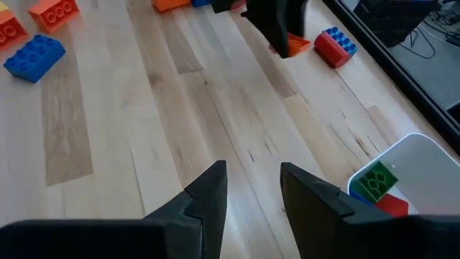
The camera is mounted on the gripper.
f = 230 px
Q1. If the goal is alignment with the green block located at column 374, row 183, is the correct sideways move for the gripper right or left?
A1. right

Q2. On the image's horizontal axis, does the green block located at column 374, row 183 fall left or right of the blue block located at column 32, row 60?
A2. right

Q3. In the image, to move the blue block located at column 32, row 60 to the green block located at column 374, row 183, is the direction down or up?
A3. down

